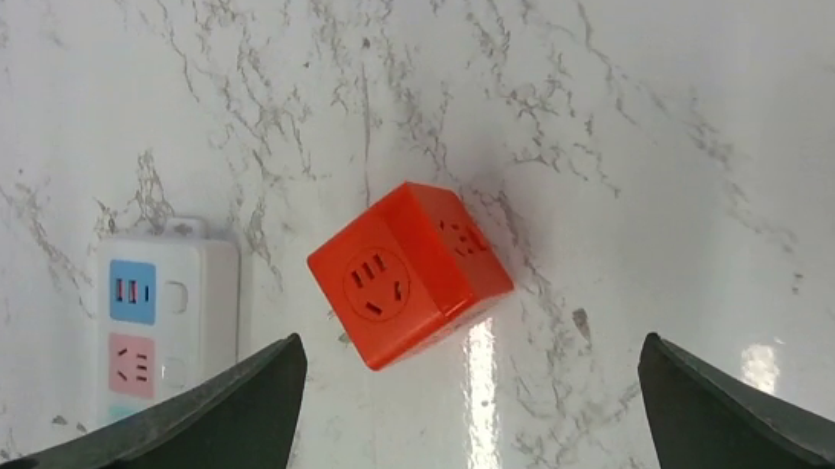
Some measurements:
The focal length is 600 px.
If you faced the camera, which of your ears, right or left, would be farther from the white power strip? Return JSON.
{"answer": "left"}

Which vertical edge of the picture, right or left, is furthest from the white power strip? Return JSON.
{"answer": "right"}

